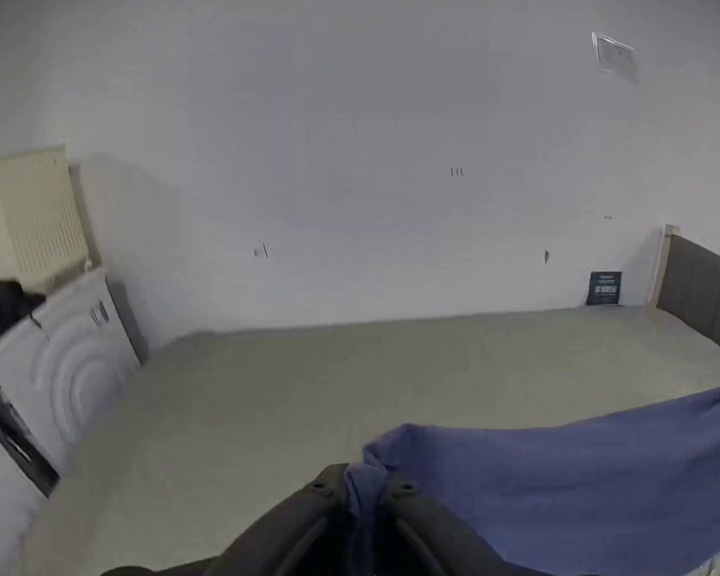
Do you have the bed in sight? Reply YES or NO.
YES
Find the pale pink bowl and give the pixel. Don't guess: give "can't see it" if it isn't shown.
can't see it
